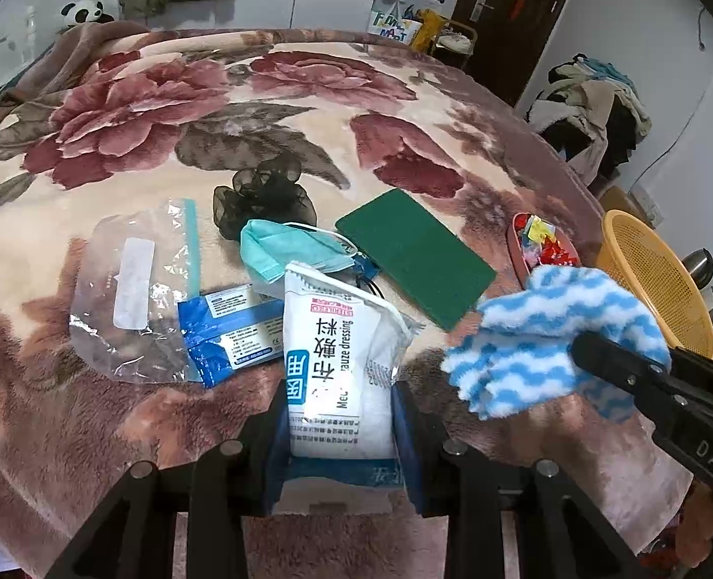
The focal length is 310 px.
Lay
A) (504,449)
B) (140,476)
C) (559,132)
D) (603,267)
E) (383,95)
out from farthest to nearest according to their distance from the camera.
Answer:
(559,132) → (383,95) → (603,267) → (504,449) → (140,476)

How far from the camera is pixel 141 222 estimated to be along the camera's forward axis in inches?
10.44

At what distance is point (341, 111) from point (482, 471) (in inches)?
22.40

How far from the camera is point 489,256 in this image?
32.9cm

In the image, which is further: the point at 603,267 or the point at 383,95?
the point at 383,95

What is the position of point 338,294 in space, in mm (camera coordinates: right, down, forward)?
(-7, 2, 124)

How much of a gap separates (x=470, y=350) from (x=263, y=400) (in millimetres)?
152

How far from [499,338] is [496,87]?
8.708ft

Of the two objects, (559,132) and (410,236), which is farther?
(559,132)

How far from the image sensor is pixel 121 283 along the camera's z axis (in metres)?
0.21

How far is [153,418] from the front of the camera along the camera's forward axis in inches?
6.82

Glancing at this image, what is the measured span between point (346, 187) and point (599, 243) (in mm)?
462

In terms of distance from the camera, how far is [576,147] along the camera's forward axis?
3.986ft

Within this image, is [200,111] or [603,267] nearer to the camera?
[603,267]

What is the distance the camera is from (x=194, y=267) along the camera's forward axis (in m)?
0.26

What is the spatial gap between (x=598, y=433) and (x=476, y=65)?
2504 mm

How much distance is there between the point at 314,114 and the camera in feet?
1.51

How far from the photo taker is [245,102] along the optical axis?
0.47 meters

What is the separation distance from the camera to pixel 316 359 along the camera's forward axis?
0.344ft

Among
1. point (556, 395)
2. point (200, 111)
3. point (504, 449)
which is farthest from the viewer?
point (200, 111)

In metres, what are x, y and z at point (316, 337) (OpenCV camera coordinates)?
(-0.014, 0.017, 0.109)

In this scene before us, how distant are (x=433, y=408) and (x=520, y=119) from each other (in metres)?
0.99

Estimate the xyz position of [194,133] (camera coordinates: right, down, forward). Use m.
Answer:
(-0.262, -0.262, 0.416)
